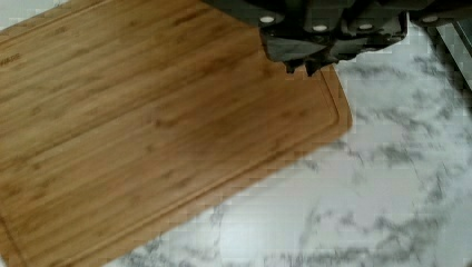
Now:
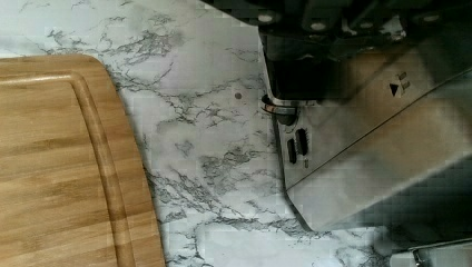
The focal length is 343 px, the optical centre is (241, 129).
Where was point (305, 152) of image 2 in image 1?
out of view
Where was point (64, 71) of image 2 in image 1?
out of view
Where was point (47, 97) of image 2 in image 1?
out of view
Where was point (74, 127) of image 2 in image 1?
out of view
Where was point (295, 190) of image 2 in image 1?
out of view
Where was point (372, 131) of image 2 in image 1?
out of view
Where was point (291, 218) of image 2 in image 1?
out of view
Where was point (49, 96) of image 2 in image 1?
out of view
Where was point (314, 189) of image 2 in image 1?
out of view
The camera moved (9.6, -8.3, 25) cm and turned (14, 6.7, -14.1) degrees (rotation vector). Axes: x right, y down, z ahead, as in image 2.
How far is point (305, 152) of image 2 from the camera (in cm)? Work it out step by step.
In image 1: out of view, so can't triangulate
Estimated depth ~ 20.3 cm
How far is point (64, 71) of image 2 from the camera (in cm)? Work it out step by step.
In image 1: out of view, so can't triangulate
Estimated depth ~ 23.6 cm
